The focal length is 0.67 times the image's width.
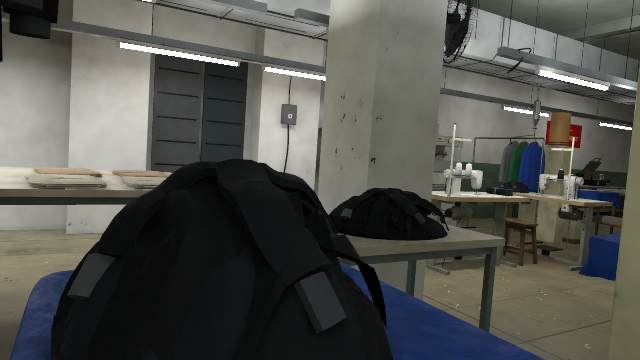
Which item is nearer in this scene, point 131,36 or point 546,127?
point 131,36

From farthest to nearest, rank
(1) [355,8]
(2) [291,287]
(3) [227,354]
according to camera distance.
(1) [355,8] > (2) [291,287] > (3) [227,354]

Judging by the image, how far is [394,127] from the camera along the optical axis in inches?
107.86

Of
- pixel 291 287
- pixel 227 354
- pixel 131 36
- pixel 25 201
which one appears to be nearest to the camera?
pixel 227 354

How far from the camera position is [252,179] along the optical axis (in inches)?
24.04

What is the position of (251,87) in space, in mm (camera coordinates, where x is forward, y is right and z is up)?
(6040, -959, 1295)

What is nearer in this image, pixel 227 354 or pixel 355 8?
pixel 227 354

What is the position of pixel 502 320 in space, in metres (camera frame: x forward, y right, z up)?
(3.046, 1.289, -0.992)

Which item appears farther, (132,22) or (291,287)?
(132,22)

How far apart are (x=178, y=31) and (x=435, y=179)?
4.385 m

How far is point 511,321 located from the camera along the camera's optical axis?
303.9 centimetres

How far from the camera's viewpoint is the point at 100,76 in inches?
189.51

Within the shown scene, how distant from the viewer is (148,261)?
520 mm

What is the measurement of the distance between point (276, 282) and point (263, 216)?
0.091 metres

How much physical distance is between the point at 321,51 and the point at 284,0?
2001 mm

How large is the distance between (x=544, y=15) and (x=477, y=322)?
6169 millimetres

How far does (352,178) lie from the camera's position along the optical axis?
2818 mm

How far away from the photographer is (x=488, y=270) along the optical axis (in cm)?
198.6

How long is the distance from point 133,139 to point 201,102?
107.1 cm

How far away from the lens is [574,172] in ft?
32.857

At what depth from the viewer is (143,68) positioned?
5.021 meters

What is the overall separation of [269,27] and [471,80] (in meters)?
4.724

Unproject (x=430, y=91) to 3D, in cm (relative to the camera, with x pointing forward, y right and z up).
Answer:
(286.0, 73.2, 58.7)
